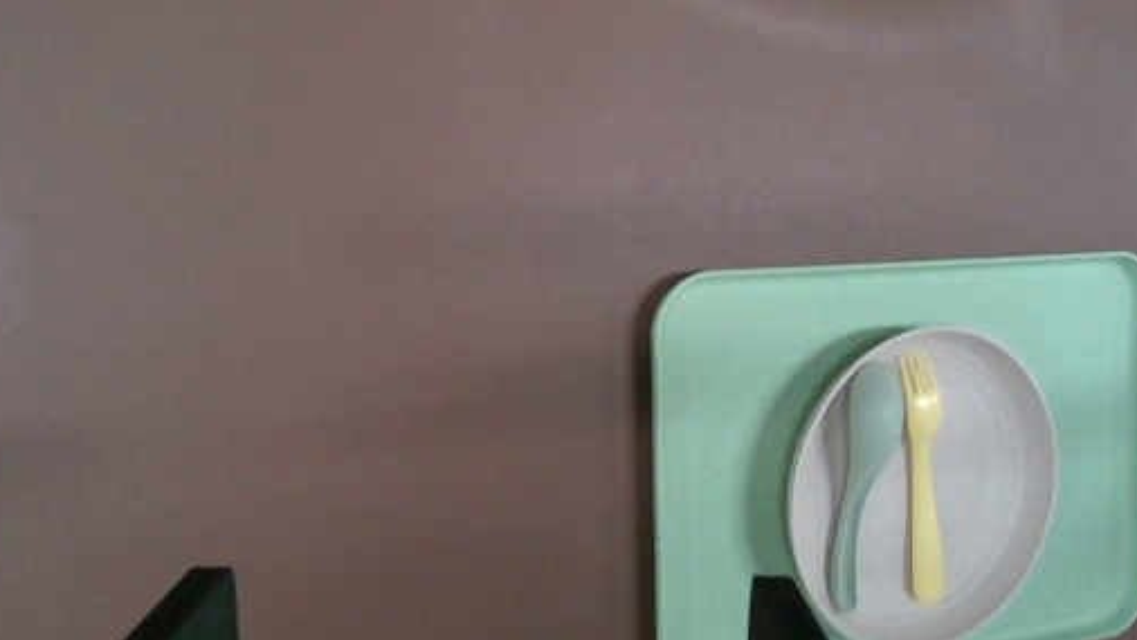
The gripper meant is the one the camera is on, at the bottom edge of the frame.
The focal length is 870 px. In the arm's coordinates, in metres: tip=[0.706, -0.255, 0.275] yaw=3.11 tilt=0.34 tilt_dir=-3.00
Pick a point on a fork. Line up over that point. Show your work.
Fork: pixel (917, 376)
Where the gripper would land: (343, 408)
Error right in the image ≈ 0.330 m
Error up in the image ≈ 0.000 m
Image right, in the arm's axes = (cos(yaw), sin(yaw)) = (cos(3.11), sin(3.11)) = (-1.000, 0.032)
Image up, in the arm's axes = (-sin(yaw), cos(yaw)) = (-0.032, -1.000)
Move = error right × image right + error up × image up = 0.330 × (-1.000, 0.032) + 0.000 × (-0.032, -1.000) = (-0.330, 0.011) m
Goal = tip + move = (0.706, -0.255) + (-0.330, 0.011) = (0.376, -0.244) m
Distance to move = √((-0.330)² + 0.011²) = 0.330 m
Lined up before the move (within 0.02 m)? 0.330 ≥ 0.02, so no
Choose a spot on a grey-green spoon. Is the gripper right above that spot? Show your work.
Grey-green spoon: pixel (872, 403)
Where the gripper would land: (343, 408)
Error right in the image ≈ 0.298 m
Error up in the image ≈ -0.014 m
Image right, in the arm's axes = (cos(yaw), sin(yaw)) = (cos(3.11), sin(3.11)) = (-1.000, 0.032)
Image up, in the arm's axes = (-sin(yaw), cos(yaw)) = (-0.032, -1.000)
Move = error right × image right + error up × image up = 0.298 × (-1.000, 0.032) + (-0.014) × (-0.032, -1.000) = (-0.298, 0.024) m
Goal = tip + move = (0.706, -0.255) + (-0.298, 0.024) = (0.408, -0.231) m
Distance to move = √((-0.298)² + 0.024²) = 0.299 m
Lined up (within 0.02 m)? 0.299 ≥ 0.02, so no
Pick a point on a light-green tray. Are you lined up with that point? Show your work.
Light-green tray: pixel (749, 342)
Where the gripper would land: (343, 408)
Error right in the image ≈ 0.225 m
Error up in the image ≈ 0.023 m
Image right, in the arm's axes = (cos(yaw), sin(yaw)) = (cos(3.11), sin(3.11)) = (-1.000, 0.032)
Image up, in the arm's axes = (-sin(yaw), cos(yaw)) = (-0.032, -1.000)
Move = error right × image right + error up × image up = 0.225 × (-1.000, 0.032) + 0.023 × (-0.032, -1.000) = (-0.226, -0.016) m
Goal = tip + move = (0.706, -0.255) + (-0.226, -0.016) = (0.480, -0.271) m
Distance to move = √((-0.226)² + (-0.016)²) = 0.227 m
Lined up (within 0.02 m)? 0.227 ≥ 0.02, so no
